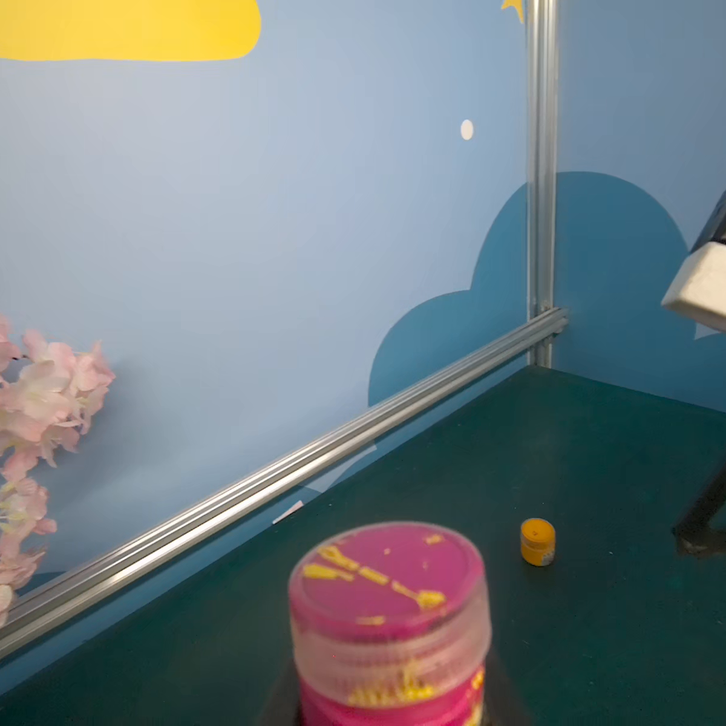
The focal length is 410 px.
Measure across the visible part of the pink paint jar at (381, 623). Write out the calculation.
Real span ≈ 3.4 cm
Edge pixels: (290, 623), (490, 623)
Apparent span = 490 - 290 = 200 px
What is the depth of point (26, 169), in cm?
32.8
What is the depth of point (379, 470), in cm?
58.4
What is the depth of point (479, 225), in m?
0.631
